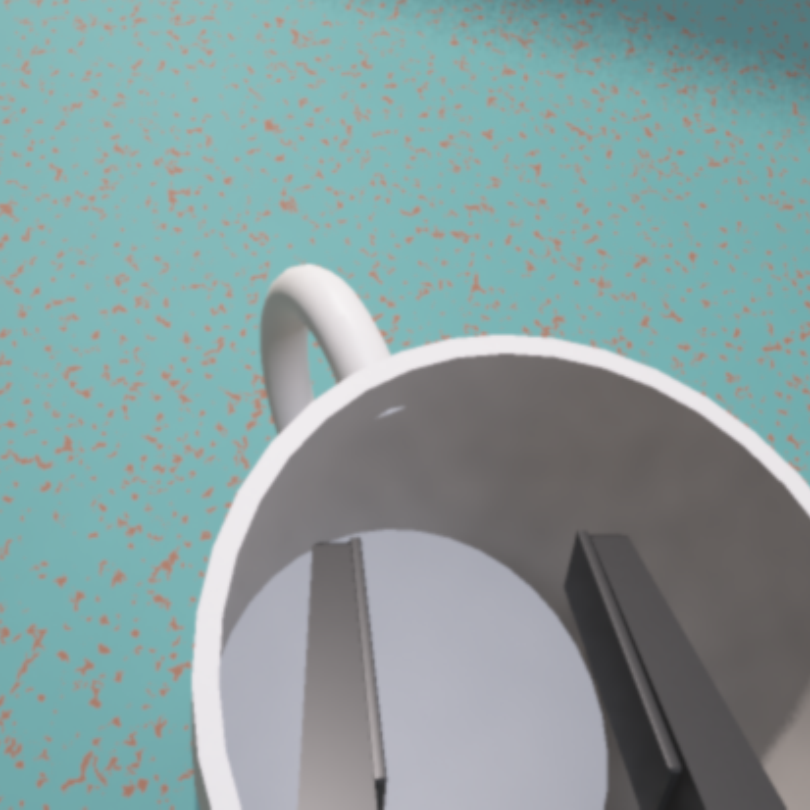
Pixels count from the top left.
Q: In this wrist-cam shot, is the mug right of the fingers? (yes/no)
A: yes
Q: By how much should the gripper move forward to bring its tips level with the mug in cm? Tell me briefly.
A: It's 6.4 centimetres.
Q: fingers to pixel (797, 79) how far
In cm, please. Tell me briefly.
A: 27.6 centimetres from the fingertips.
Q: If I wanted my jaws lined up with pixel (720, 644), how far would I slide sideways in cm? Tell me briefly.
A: 5.0 centimetres to the right, more or less.
